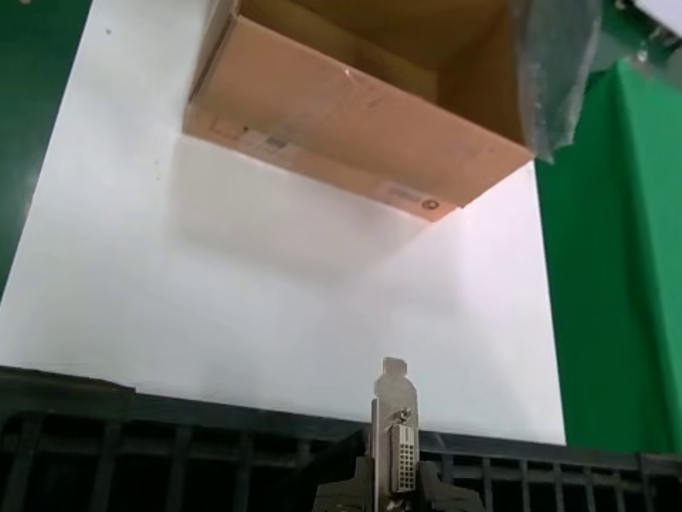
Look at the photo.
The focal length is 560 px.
Question: Which has the larger depth value, pixel (67, 409) or pixel (505, 288)? Answer in a sentence.
Answer: Pixel (505, 288) lies farther out.

Question: For the log: distance between pixel (68, 338) and the bag @ (555, 29)? Answer in a sentence.
Answer: I get 15.9 inches.

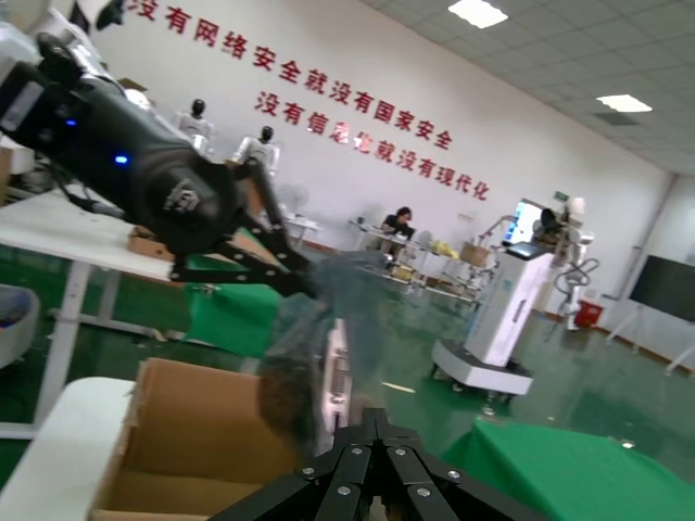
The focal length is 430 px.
Question: Which has the larger depth value, pixel (452, 307) or pixel (561, 271)? Answer in a sentence.
Answer: Pixel (452, 307) lies farther out.

Question: For the log: distance between pixel (422, 370) and pixel (452, 307)? Answer in a sentence.
Answer: I get 114.2 inches.

